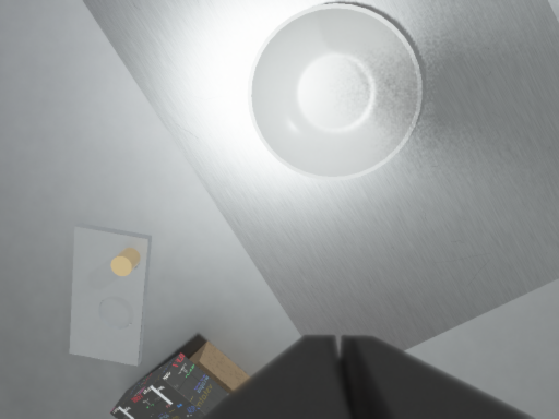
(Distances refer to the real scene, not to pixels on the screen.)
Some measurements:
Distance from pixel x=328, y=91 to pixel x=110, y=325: 28.0 cm
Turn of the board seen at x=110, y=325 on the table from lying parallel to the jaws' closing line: 83°
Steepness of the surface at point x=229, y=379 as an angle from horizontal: 89°
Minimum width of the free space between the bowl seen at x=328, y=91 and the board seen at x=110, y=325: 13.3 cm
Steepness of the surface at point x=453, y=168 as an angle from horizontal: 0°
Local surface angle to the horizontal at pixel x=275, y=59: 48°
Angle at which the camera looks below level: 73°
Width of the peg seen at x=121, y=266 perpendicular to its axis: 1.8 cm
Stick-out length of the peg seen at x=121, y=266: 2.1 cm
